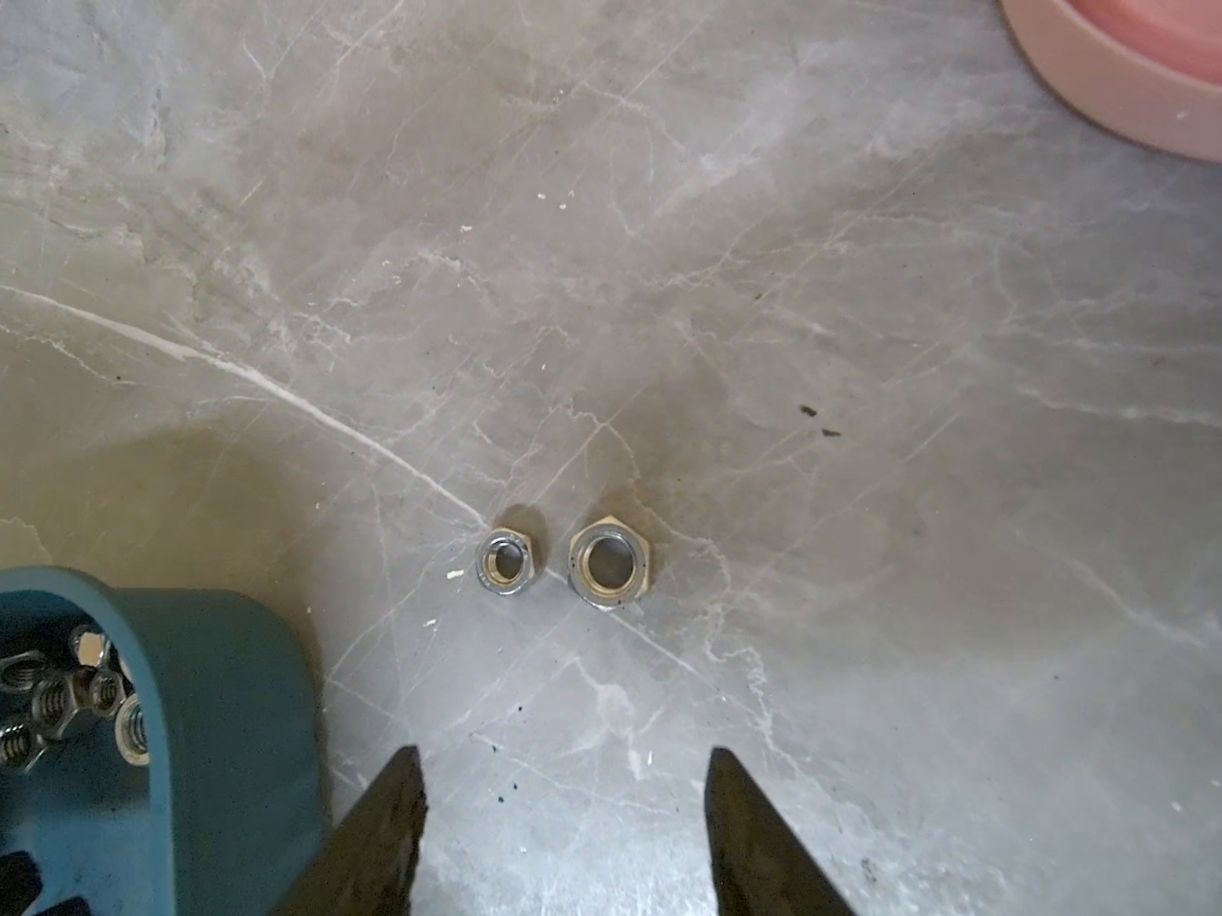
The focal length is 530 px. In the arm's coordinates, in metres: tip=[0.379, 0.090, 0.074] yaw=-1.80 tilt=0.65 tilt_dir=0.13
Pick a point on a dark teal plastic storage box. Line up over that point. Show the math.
Dark teal plastic storage box: at (179, 842)
Spot straight below the gripper: (611, 685)
Error right in the image ≈ -0.091 m
Error up in the image ≈ -0.025 m
Image right, in the arm's axes = (cos(yaw), sin(yaw)) = (cos(-1.80), sin(-1.80)) = (-0.227, -0.974)
Image up, in the arm's axes = (-sin(yaw), cos(yaw)) = (0.974, -0.227)
Move = error right * image right + error up * image up = -0.091 * (-0.227, -0.974) + (-0.025) * (0.974, -0.227) = (-0.004, 0.094) m
New position = tip + move = (0.379, 0.090) + (-0.004, 0.094) = (0.375, 0.184) m
Length of the move = sqrt((-0.004)^2 + 0.094^2) = 0.094 m
Lined up already (within 0.02 m)? 0.094 >= 0.02, so no
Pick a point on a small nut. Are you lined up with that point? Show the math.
Small nut: at (64, 715)
Spot straight below the gripper: (611, 685)
Error right in the image ≈ -0.207 m
Error up in the image ≈ -0.021 m
Image right, in the arm's axes = (cos(yaw), sin(yaw)) = (cos(-1.80), sin(-1.80)) = (-0.227, -0.974)
Image up, in the arm's axes = (-sin(yaw), cos(yaw)) = (0.974, -0.227)
Move = error right * image right + error up * image up = -0.207 * (-0.227, -0.974) + (-0.021) * (0.974, -0.227) = (0.027, 0.206) m
New position = tip + move = (0.379, 0.090) + (0.027, 0.206) = (0.406, 0.296) m
Length of the move = sqrt(0.027^2 + 0.206^2) = 0.208 m
Lined up (within 0.02 m)? 0.208 >= 0.02, so no
